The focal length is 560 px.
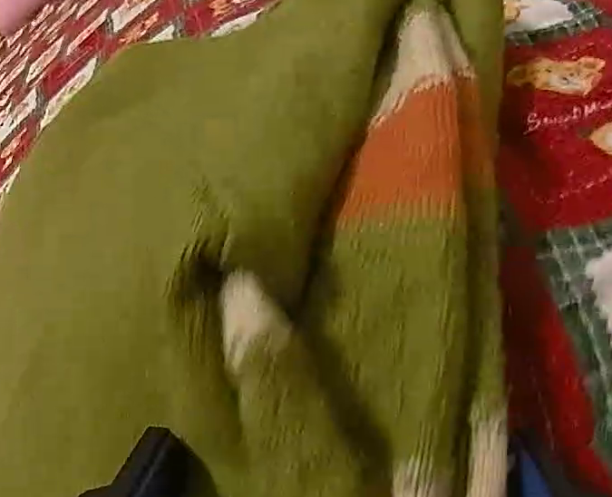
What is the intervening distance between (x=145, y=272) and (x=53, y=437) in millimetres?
45

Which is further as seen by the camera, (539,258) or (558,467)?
(539,258)

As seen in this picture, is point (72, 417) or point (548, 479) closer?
point (548, 479)

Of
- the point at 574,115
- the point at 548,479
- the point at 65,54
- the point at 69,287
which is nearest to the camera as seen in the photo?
the point at 548,479

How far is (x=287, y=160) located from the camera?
12.2 centimetres

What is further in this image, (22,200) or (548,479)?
(22,200)

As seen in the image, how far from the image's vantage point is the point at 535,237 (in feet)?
0.48

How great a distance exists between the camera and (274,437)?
0.305ft

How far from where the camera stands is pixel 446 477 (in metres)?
0.09

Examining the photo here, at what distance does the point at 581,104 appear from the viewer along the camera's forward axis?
17.2 cm

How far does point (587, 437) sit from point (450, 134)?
0.07 m

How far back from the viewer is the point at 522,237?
0.482ft

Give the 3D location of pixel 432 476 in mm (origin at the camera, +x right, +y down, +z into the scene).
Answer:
(21, 38, 87)

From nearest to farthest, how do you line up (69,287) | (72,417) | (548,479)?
1. (548,479)
2. (72,417)
3. (69,287)

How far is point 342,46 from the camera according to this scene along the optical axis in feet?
0.47

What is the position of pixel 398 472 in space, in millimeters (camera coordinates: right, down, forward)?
(16, 38, 89)

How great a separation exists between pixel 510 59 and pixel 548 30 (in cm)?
2.7

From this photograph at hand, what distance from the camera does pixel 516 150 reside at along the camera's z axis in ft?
0.57

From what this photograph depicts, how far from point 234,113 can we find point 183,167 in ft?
0.07

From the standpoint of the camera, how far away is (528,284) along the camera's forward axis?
0.14 meters

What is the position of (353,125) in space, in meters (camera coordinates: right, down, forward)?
(0.011, -0.029, 0.130)

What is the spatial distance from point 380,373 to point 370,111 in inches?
2.62

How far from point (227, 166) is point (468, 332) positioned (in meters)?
0.06
